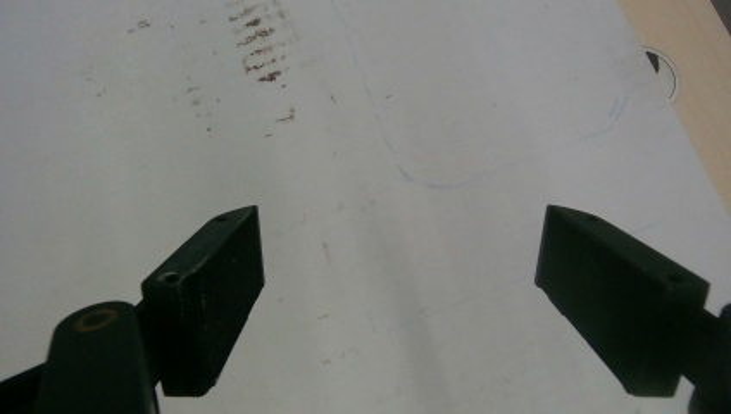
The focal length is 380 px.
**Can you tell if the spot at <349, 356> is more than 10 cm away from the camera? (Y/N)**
Y.

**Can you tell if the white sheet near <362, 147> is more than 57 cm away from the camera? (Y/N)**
N.

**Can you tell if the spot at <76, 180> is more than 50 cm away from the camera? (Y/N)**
N.

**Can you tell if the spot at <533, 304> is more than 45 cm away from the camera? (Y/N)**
N.

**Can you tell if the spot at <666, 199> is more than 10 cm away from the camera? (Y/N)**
Y.

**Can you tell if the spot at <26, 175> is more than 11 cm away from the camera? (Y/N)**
Y.

